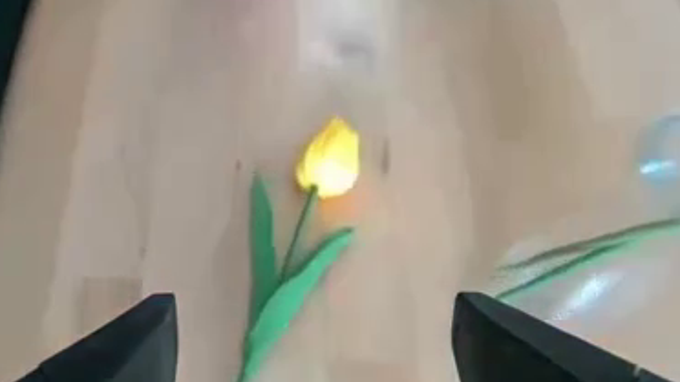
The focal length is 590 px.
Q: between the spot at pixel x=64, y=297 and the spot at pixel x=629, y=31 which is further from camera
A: The spot at pixel x=629, y=31.
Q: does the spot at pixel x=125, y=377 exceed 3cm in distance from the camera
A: Yes.
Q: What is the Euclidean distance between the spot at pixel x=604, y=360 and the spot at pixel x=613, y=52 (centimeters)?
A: About 41.6cm.
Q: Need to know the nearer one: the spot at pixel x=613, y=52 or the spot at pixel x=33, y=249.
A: The spot at pixel x=33, y=249.
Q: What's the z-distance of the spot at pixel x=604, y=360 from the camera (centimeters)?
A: About 8.2cm.
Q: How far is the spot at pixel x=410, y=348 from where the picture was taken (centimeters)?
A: About 30.7cm.
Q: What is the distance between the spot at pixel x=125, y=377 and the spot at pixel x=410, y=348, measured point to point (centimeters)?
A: About 25.2cm.
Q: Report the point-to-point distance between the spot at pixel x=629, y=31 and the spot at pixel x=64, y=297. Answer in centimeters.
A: About 42.3cm.
